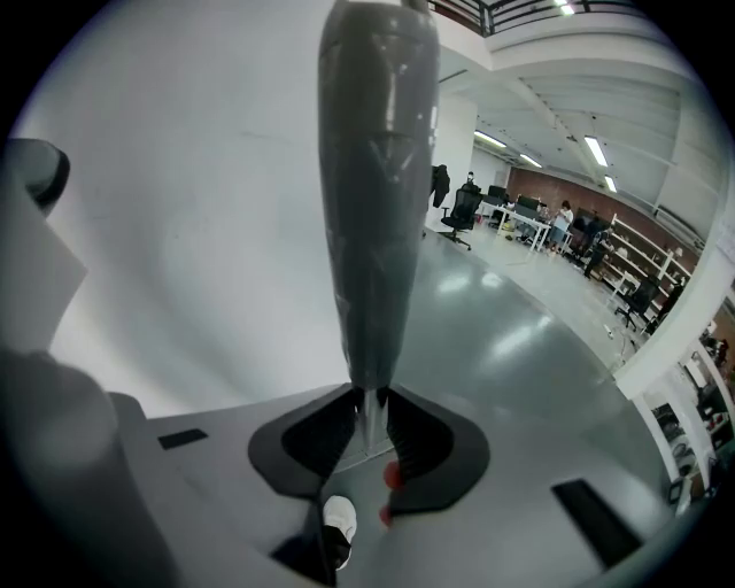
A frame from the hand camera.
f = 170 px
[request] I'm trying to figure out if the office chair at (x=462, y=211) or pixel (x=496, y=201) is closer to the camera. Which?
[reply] That's the office chair at (x=462, y=211).
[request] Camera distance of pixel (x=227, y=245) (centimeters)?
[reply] Its depth is about 16.6 centimeters.
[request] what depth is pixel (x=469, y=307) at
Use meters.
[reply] About 1.349 meters from the camera.
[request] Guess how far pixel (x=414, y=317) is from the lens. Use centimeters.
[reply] 124.5 centimeters from the camera.
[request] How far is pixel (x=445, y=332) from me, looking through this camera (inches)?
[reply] Around 44.2 inches.
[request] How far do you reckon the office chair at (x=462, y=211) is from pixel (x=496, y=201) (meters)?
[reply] My estimate is 2.677 meters.
